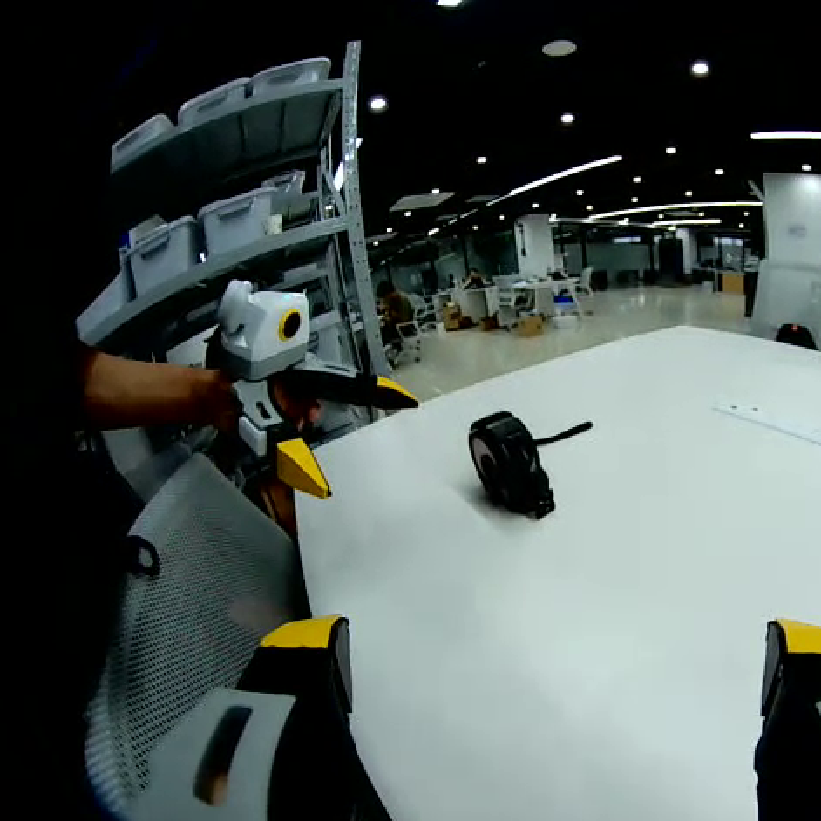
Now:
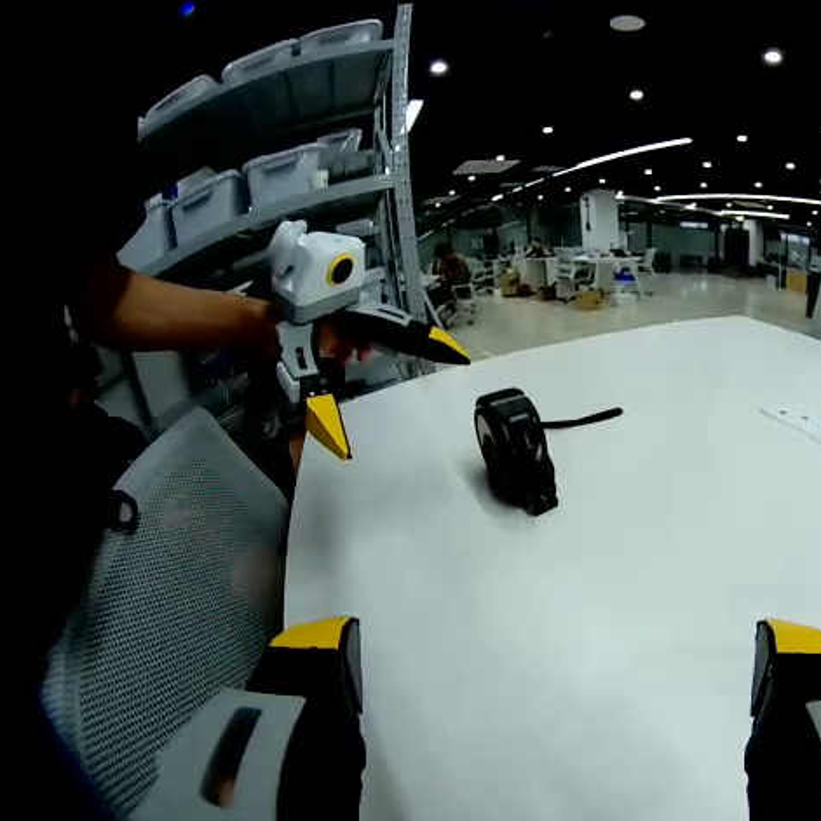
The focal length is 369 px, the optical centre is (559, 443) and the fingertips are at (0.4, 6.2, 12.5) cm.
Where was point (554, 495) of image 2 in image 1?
[552, 500]
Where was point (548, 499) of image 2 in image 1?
[546, 503]
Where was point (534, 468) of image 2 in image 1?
[530, 478]
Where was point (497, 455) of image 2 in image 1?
[497, 472]
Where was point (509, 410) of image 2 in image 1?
[505, 430]
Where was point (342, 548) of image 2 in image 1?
[362, 570]
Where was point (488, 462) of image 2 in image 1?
[486, 480]
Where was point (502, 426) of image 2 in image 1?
[501, 445]
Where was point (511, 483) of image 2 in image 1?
[512, 495]
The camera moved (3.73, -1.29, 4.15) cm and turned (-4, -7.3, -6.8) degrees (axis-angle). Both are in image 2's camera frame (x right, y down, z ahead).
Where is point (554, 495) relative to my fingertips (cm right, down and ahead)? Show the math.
In image 1: (552, 500)
Lens distortion: small
With the camera's turn undone = (552, 500) rotated by (4, 7.3, 6.8) degrees = (594, 476)
Parallax in x = 594 - 554 = 40 px
Pixels from centre = 594 - 559 = 35 px
Depth = (focal length * move right - pixels from centre * move ahead) / parallax = (369 * 3.73 - 35 * 4.15) / 40 = (1376.37 - 145.25) / 40 = 1231.12 / 40 = 30.8 cm
Right of the camera = (x - centre x) * depth / focal length = (554 - 559) * 30.8 / 369 = -0.4 cm
Down from the camera = (y - centre y) * depth / focal length = (495 - 443) * 30.8 / 369 = 4.3 cm
From the fingertips = (right, down, depth) - fingertips = (-0.4, 4.3, 30.8) - (0.4, 6.2, 12.5) = (-0.8, -1.9, 18.3) cm
If I closed now, would that point be between the fingertips? no
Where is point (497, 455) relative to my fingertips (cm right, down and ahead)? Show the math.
In image 1: (497, 472)
Lens distortion: small
With the camera's turn undone = (497, 472) rotated by (4, 7.3, 6.8) degrees = (543, 441)
Parallax in x = 543 - 497 = 46 px
Pixels from centre = 543 - 559 = -16 px
Depth = (focal length * move right - pixels from centre * move ahead) / parallax = (369 * 3.73 - (-16) * 4.15) / 46 = (1376.37 - (-66.4)) / 46 = 1442.77 / 46 = 31.4 cm
Right of the camera = (x - centre x) * depth / focal length = (497 - 559) * 31.4 / 369 = -5.3 cm
Down from the camera = (y - centre y) * depth / focal length = (455 - 443) * 31.4 / 369 = 1.0 cm
From the fingertips = (right, down, depth) - fingertips = (-5.3, 1.0, 31.4) - (0.4, 6.2, 12.5) = (-5.7, -5.2, 18.9) cm
If I closed now, would that point be between the fingertips? no
